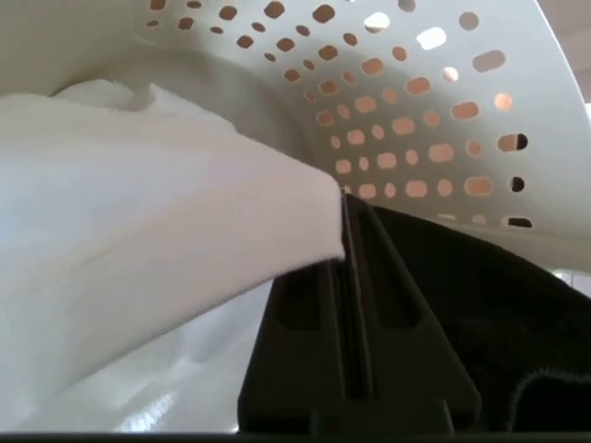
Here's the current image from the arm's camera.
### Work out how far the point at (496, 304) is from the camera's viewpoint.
24.8 centimeters.

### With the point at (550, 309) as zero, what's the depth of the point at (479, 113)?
10.6 centimeters.

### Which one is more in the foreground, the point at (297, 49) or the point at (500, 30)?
The point at (500, 30).

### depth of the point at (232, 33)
40.9 centimeters.

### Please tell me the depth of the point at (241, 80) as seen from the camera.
46.6 centimeters.

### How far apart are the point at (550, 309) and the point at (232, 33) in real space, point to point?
36.8 centimeters.

